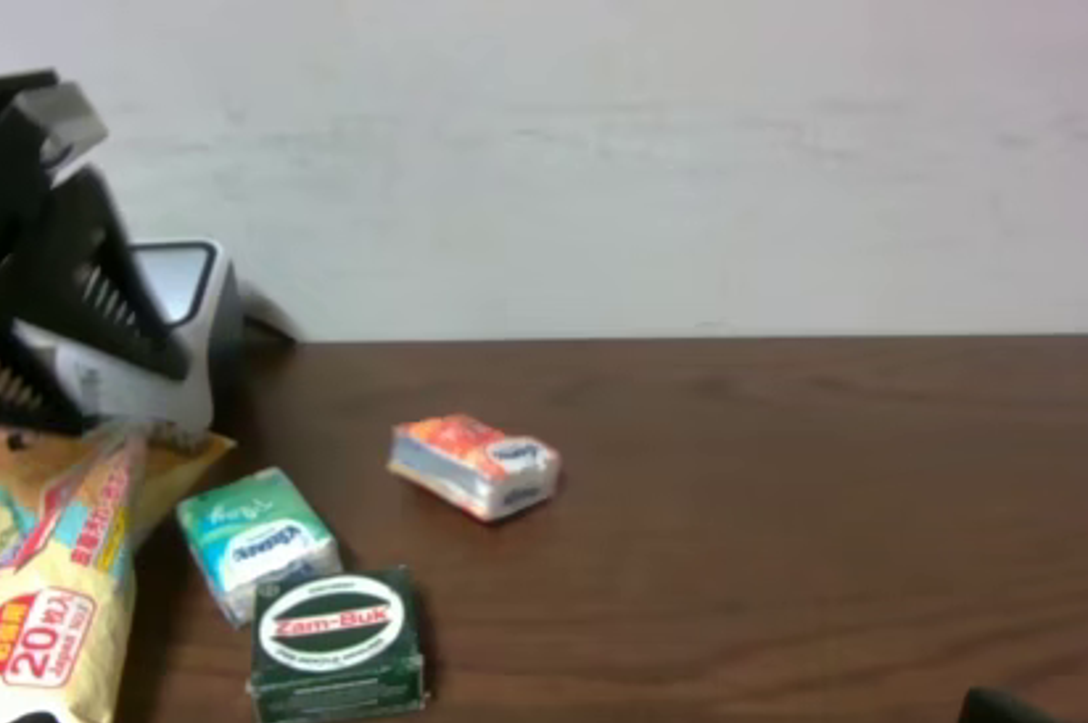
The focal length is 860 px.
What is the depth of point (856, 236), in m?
0.56
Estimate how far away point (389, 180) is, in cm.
56.0
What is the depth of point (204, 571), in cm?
36.9
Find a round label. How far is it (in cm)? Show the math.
Pixel: (331, 624)
Edges: (259, 636), (402, 612)
Size in pixels = √((402 - 259)² + (636 - 612)²) = 145 px
True size ≈ 5.4 cm
Depth = focal length × true size / size in pixels = 860 × 5.4 / 145 = 32.0 cm
